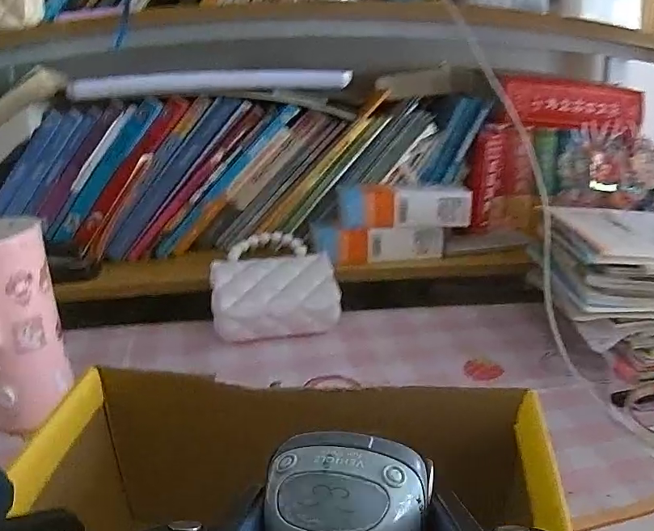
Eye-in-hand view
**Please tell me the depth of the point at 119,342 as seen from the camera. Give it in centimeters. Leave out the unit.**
58.5

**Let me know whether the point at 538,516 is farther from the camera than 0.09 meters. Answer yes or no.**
yes

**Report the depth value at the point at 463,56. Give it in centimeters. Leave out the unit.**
77.4

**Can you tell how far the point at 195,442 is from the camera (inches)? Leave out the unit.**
12.3

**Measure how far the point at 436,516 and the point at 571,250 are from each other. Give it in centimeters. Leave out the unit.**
46.7

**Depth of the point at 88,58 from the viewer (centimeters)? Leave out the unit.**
65.6

